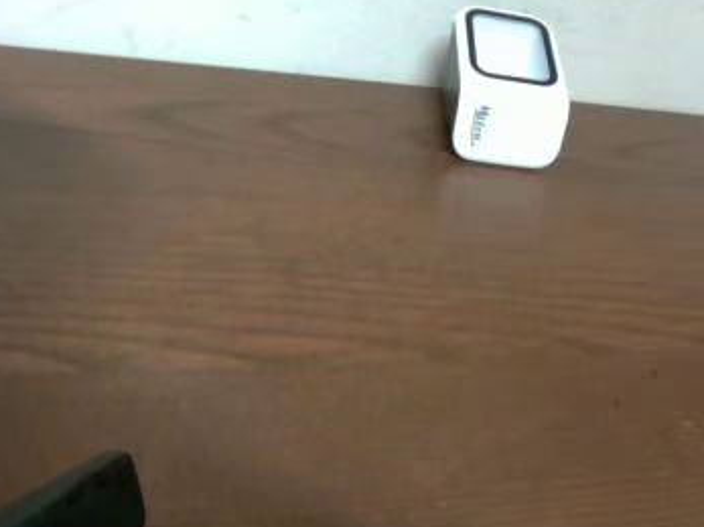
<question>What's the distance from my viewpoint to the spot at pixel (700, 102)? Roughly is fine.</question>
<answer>66 centimeters</answer>
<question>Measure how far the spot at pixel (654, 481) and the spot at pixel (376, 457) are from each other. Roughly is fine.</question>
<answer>13 centimeters</answer>
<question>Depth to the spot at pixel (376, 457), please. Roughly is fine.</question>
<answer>29 centimeters</answer>
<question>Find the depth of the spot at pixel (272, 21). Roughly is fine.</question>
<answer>56 centimeters</answer>
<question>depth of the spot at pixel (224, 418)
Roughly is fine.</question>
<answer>29 centimeters</answer>
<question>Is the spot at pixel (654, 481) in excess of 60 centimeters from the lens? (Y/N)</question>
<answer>N</answer>
